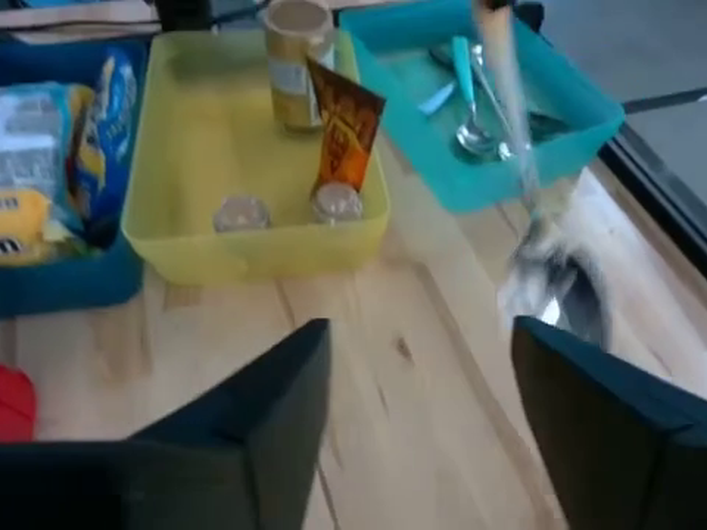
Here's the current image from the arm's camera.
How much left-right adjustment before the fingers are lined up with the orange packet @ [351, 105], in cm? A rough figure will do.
4 cm to the left
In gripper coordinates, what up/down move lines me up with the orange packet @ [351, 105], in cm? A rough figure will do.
4 cm up
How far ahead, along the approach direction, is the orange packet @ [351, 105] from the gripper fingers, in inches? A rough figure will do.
approx. 11 in
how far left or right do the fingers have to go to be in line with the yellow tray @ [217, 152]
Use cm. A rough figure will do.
17 cm to the left
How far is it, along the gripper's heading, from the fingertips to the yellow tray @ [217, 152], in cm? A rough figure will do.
approx. 37 cm
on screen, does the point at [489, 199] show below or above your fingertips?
above
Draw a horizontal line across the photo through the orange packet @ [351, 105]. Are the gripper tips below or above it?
below
